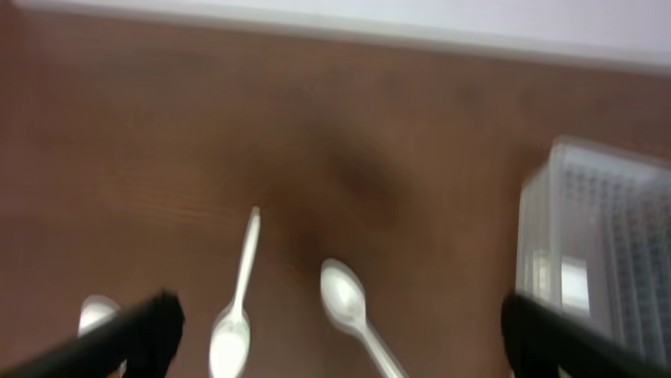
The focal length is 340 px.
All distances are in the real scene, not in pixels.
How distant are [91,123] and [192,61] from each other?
158 mm

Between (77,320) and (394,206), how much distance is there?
356 mm

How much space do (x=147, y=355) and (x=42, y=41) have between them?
62.9cm

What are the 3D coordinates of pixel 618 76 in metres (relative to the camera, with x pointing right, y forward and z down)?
(0.433, 0.521, -0.176)

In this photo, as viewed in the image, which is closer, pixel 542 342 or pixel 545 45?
pixel 542 342

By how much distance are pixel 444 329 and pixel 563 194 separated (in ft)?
0.713

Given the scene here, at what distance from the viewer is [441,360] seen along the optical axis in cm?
33.8

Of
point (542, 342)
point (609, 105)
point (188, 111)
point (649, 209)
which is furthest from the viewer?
point (609, 105)

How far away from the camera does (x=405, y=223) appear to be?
15.79 inches

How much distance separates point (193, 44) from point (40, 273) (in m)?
0.357

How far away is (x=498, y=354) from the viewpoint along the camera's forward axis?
343mm

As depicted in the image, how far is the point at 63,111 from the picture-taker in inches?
17.57

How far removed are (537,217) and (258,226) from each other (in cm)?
31.5

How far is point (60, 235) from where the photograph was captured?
0.375m

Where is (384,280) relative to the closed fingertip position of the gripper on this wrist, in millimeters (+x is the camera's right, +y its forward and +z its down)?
(51, 276, 65)

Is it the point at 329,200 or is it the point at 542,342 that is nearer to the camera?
the point at 542,342

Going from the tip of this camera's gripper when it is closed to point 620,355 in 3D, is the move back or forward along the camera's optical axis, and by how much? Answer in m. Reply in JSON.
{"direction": "back", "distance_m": 0.035}

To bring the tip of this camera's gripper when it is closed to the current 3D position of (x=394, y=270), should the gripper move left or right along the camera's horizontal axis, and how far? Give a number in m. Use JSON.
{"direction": "right", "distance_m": 0.063}

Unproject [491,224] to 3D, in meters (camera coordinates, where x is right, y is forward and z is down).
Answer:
(0.183, 0.405, 0.041)

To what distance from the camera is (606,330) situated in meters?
0.341

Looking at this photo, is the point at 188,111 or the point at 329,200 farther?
the point at 188,111

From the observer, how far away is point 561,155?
346 millimetres

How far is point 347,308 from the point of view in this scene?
0.349 metres

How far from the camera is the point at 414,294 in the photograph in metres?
0.366

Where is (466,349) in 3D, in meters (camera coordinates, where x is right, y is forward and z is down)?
(0.130, 0.344, 0.162)

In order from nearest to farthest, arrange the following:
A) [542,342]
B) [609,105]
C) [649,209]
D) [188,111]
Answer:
[542,342] < [649,209] < [188,111] < [609,105]

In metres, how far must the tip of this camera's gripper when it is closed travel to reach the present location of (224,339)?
0.289
